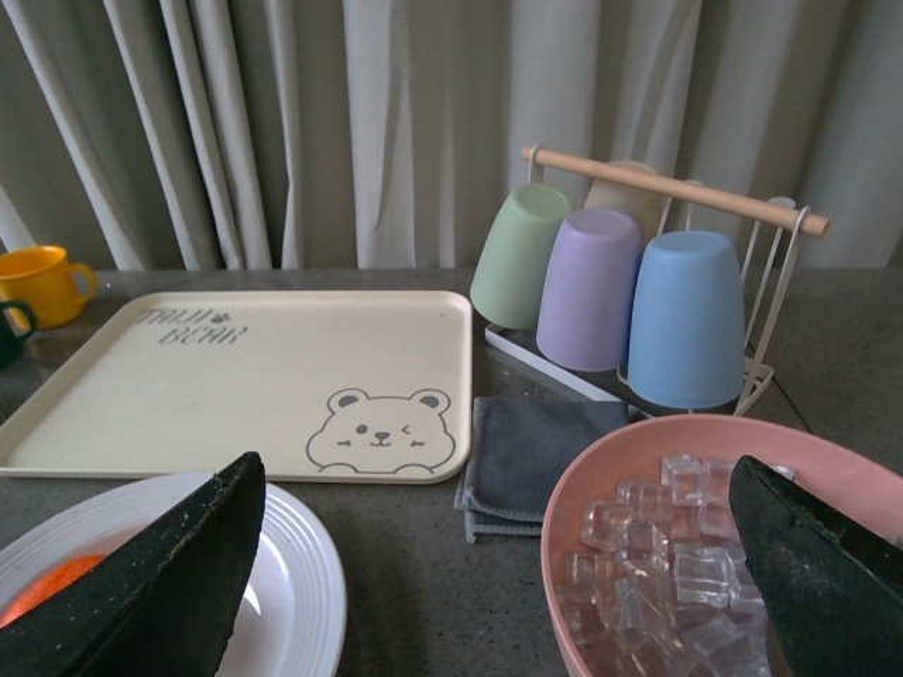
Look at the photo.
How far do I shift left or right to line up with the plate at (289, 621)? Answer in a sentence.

Relative to the jaws, the side-to-side position of the plate at (289, 621) is 3.7 inches left.

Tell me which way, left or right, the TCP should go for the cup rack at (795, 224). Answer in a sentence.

The side of the gripper that the cup rack is on is the right.

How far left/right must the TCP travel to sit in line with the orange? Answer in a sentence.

I need to move sideways to line up with the orange, and the move is 9.0 inches left.

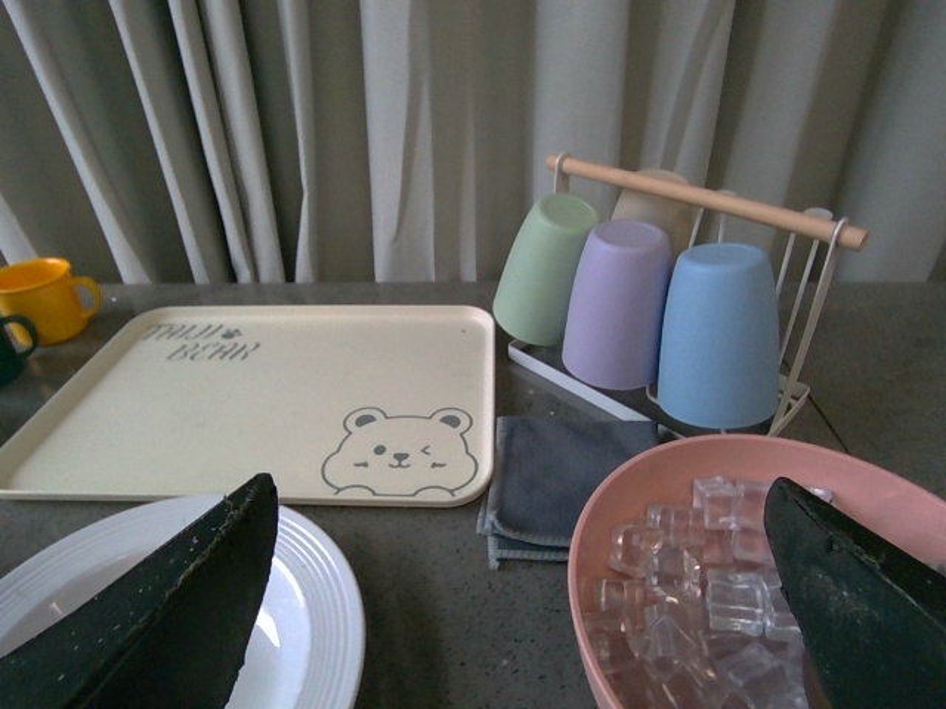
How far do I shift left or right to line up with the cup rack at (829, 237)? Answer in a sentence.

Relative to the jaws, the side-to-side position of the cup rack is 8.2 inches right.

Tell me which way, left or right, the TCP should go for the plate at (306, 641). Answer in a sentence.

The side of the gripper that the plate at (306, 641) is on is the left.

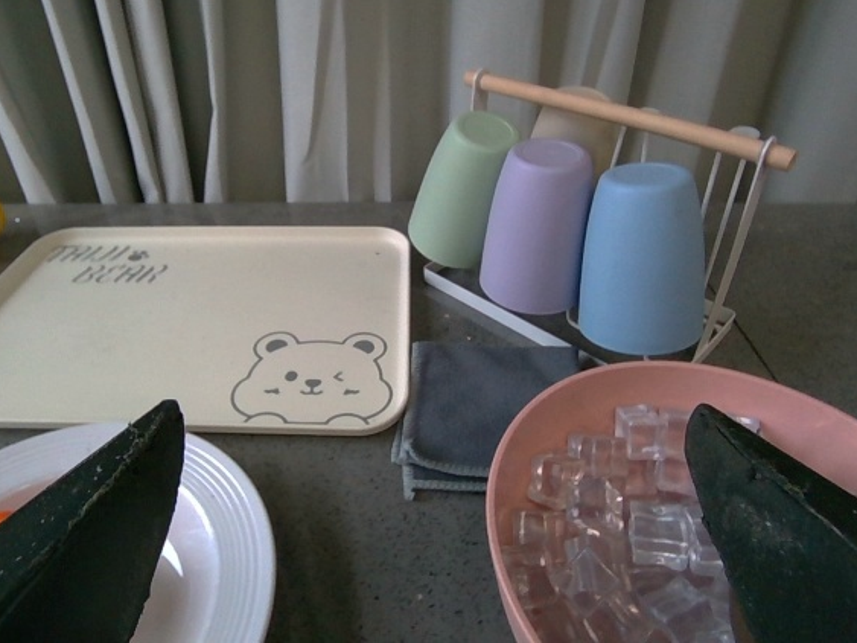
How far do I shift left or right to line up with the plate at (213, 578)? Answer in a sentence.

Relative to the jaws, the side-to-side position of the plate at (213, 578) is 3.7 inches left.

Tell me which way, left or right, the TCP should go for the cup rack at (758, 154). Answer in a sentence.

The side of the gripper that the cup rack is on is the right.

